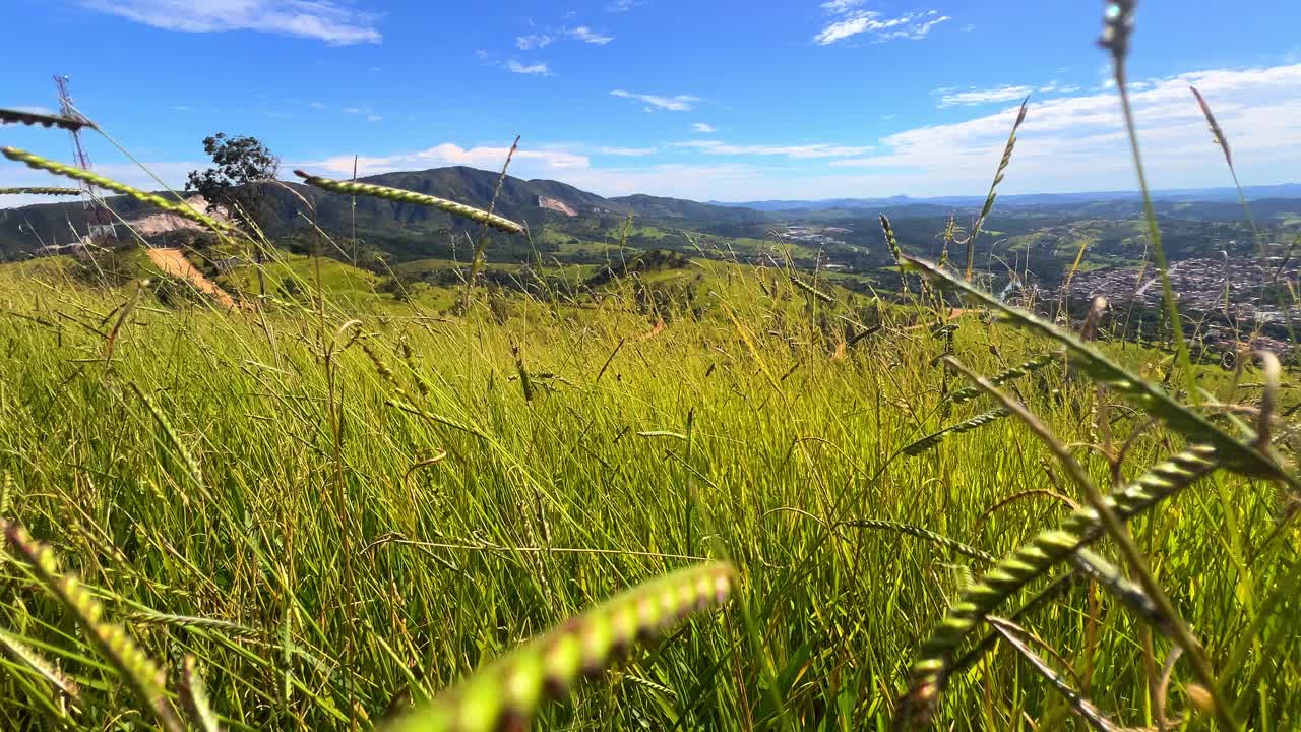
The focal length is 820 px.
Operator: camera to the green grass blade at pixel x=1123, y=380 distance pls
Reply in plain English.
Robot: Roughly 0.202m from the viewpoint.
